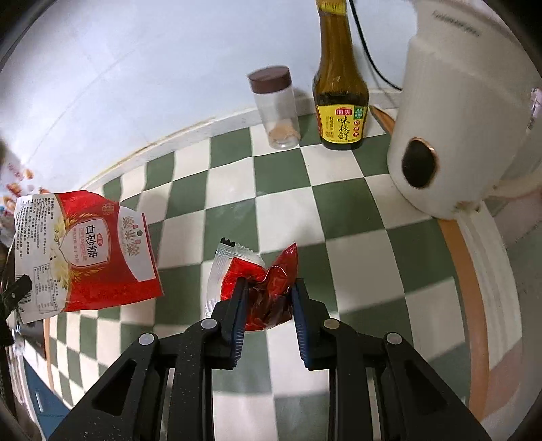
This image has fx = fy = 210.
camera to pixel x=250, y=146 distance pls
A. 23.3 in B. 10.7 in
B
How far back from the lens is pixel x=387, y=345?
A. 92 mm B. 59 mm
B
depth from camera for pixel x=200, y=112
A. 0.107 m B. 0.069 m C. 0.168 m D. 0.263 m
D
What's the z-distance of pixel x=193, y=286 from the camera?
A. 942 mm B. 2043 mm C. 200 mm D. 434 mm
C
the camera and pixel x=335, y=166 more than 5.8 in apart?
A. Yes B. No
A
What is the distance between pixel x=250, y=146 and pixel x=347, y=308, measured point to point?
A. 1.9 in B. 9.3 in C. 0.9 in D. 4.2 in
B
